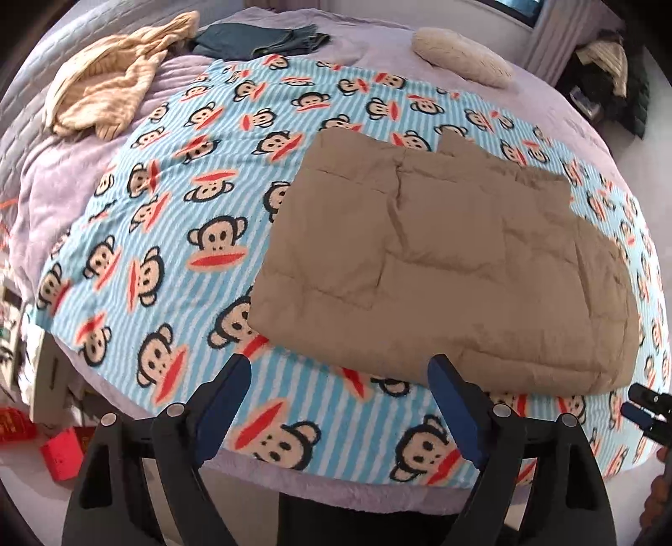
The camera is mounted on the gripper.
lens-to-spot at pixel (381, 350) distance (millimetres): 213
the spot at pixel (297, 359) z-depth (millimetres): 236
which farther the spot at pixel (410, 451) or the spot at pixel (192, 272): spot at pixel (192, 272)
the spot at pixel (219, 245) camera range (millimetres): 294
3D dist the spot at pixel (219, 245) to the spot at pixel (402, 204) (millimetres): 222
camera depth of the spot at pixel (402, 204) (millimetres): 261
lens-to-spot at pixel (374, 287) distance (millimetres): 236
